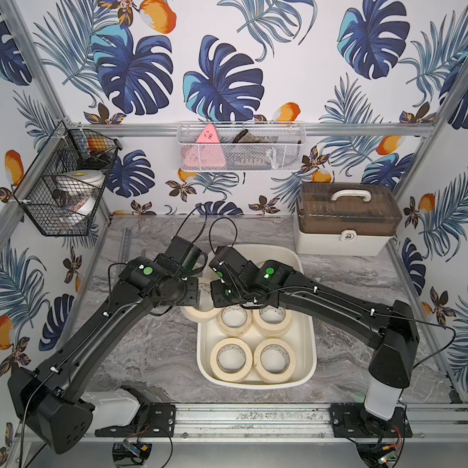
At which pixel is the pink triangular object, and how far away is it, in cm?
(207, 152), 88.6 cm
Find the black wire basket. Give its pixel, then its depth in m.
(59, 194), 0.958 m
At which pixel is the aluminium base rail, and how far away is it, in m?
(293, 422), 0.769 m
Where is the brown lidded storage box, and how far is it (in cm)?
(350, 220), 98.4 cm
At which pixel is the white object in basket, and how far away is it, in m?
(75, 189), 0.822 m
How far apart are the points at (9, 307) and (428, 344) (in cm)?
119.3
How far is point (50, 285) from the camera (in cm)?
84.6
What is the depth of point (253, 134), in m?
0.942
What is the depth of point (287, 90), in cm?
87.3
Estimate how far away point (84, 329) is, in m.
0.441
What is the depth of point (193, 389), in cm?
81.3
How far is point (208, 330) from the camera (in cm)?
91.2
